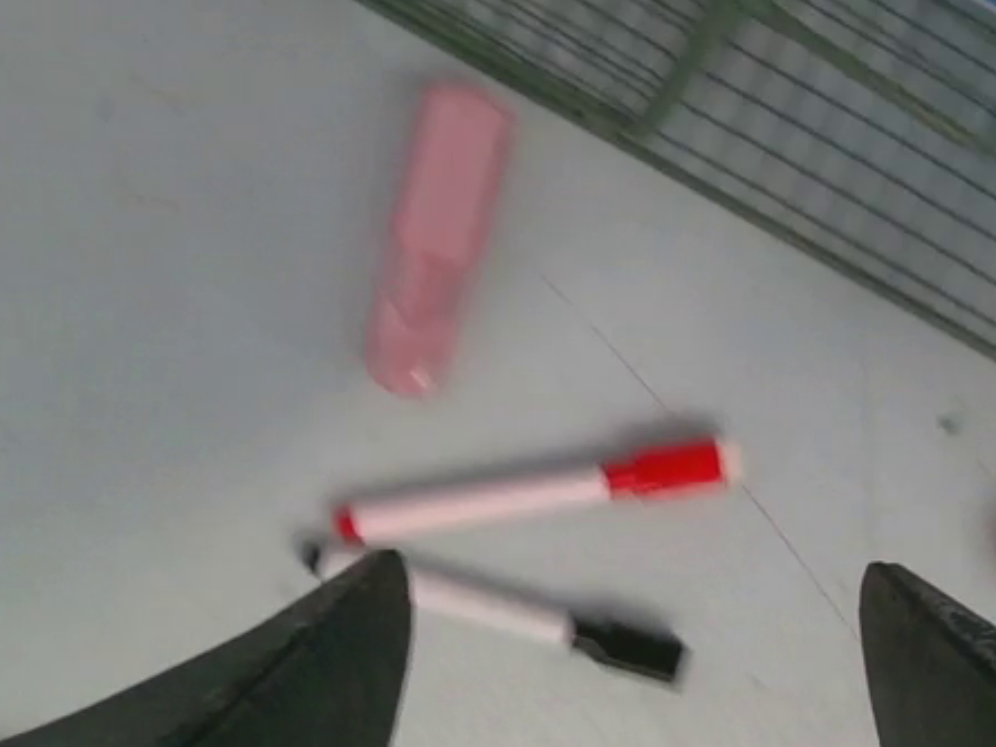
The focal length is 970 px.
On which side, left or right, of the fingers is the pink highlighter seen at (465,126)? -> Left
Determine if the end effector, advanced 20cm along its pointing direction, would still be short of the pink highlighter seen at (465,126). Yes or no? -> No
